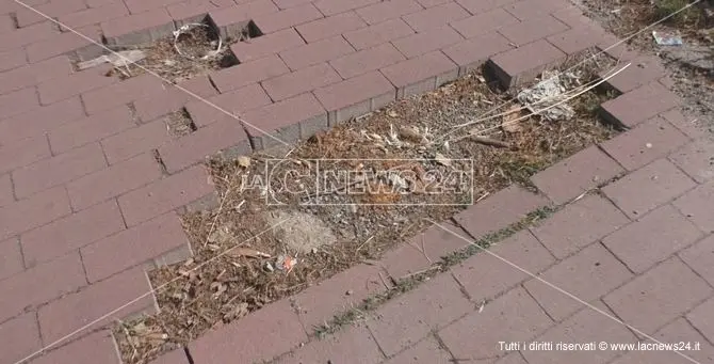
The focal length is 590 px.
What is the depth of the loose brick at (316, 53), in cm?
280.7
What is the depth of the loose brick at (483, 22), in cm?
297.7
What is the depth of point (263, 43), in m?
2.852
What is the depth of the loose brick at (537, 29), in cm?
294.1
